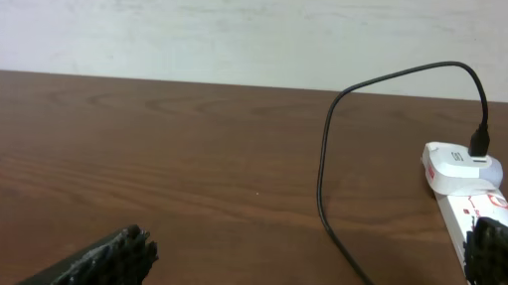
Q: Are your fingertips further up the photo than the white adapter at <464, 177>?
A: No.
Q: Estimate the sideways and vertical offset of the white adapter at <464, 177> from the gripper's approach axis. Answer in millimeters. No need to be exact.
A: It's 165 millimetres to the right and 104 millimetres down.
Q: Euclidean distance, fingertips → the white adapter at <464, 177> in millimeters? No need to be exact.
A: Looks like 285 millimetres.
